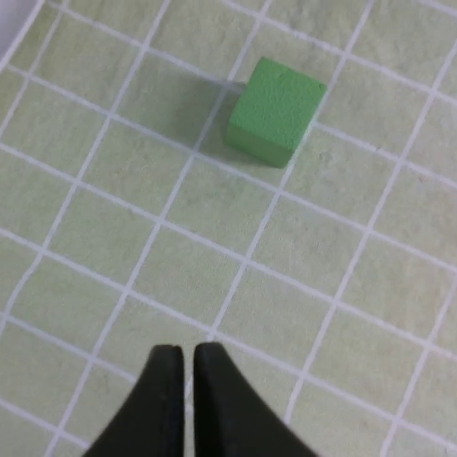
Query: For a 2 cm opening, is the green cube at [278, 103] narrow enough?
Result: No.
